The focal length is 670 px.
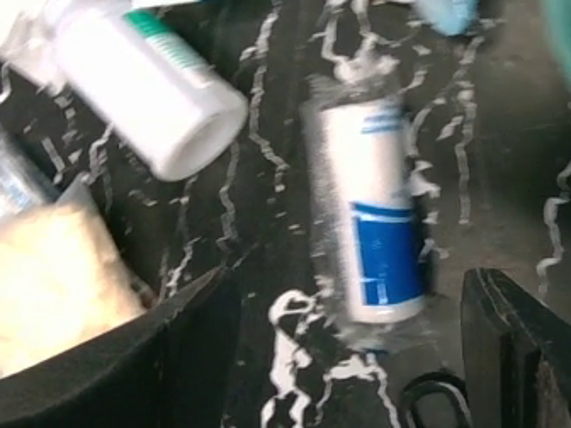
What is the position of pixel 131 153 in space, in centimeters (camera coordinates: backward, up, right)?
(-31.9, 2.8, -6.9)

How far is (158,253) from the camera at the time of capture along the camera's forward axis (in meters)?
0.322

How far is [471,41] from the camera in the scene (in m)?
0.246

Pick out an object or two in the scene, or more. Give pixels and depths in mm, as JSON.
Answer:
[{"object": "bandage roll", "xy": [369, 216], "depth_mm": 244}]

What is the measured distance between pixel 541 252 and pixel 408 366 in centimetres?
7.5

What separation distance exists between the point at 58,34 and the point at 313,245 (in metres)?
0.132

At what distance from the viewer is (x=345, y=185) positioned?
0.247 m

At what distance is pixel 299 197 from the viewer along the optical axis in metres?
0.287

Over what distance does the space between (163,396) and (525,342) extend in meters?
0.052

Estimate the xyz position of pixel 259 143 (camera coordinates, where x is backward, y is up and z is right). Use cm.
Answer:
(-29.1, 3.0, -1.1)

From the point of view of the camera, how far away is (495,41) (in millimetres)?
242

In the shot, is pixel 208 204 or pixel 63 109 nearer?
pixel 208 204

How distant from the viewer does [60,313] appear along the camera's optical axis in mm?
312

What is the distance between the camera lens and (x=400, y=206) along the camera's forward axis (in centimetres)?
24.7

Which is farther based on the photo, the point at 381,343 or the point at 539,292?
the point at 381,343

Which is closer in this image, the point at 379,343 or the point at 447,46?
the point at 447,46

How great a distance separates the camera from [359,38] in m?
0.265
